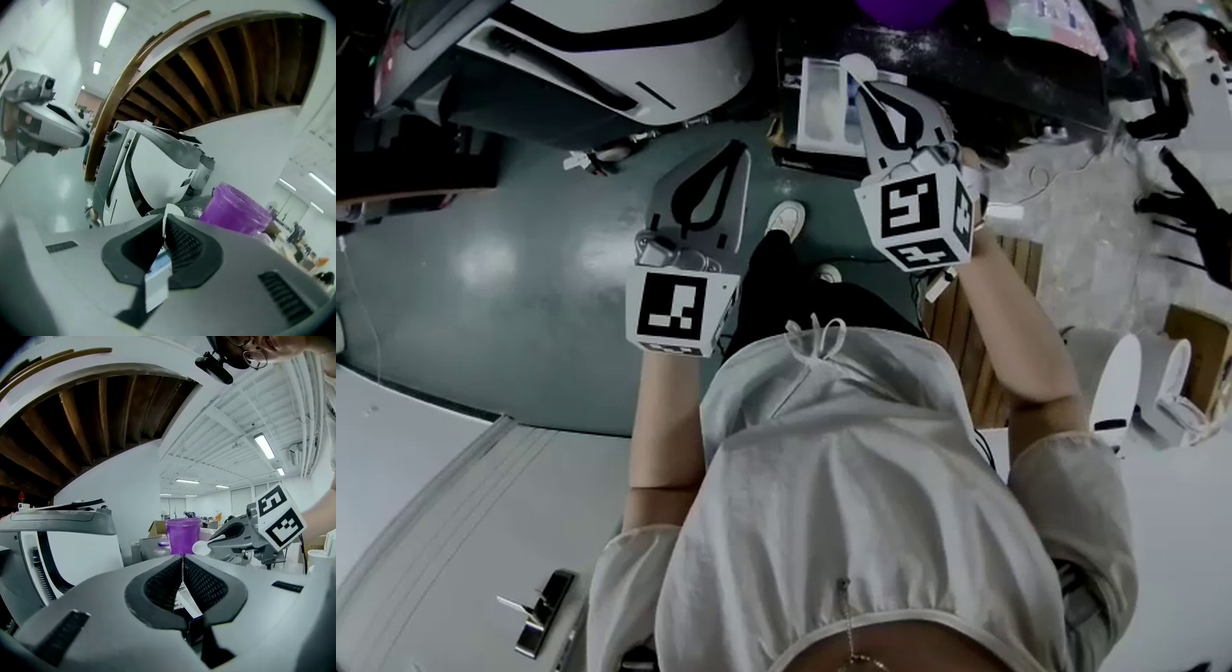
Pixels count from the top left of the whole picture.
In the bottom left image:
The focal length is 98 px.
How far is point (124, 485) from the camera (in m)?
1.47
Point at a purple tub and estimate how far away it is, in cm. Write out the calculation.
Pixel: (183, 535)
Opposite edges: (167, 537), (199, 534)
Span in the image = sqrt((199 - 167)**2 + (537 - 534)**2) = 32 px
Physical span ~ 13.3 cm
Depth = focal length * physical span / span in the image = 98 * 13.3 / 32 = 40.7 cm
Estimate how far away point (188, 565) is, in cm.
9.5
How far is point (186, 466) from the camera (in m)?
3.22
